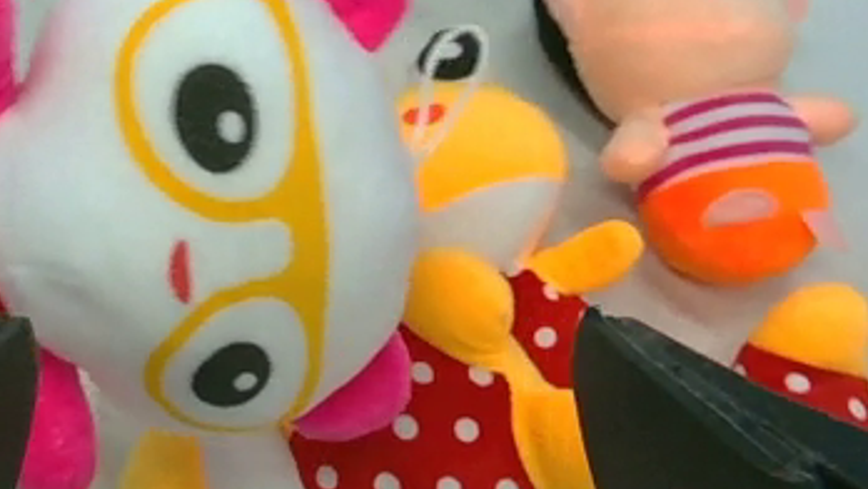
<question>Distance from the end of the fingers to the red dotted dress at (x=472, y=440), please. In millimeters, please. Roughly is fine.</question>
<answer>192 millimeters</answer>
